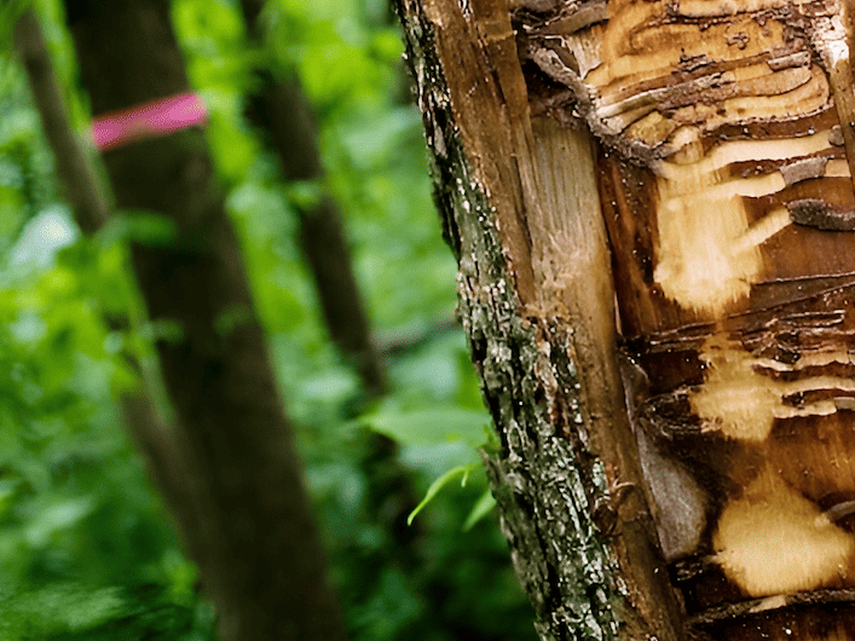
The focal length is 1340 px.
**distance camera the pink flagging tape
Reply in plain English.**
The z-distance from the camera to the pink flagging tape is 158cm.

